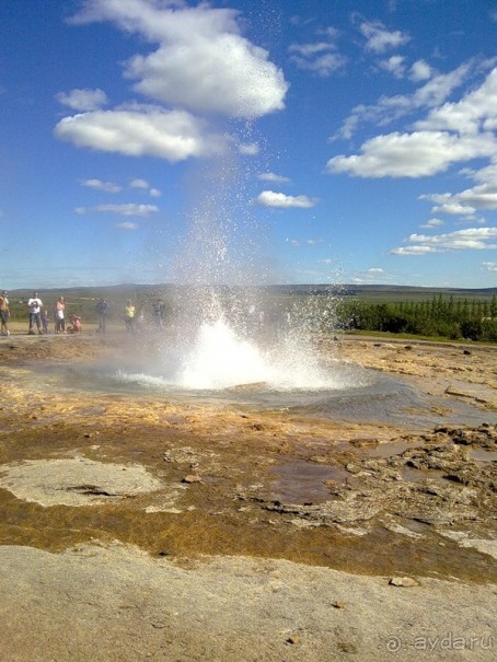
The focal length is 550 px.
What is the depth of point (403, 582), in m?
3.996
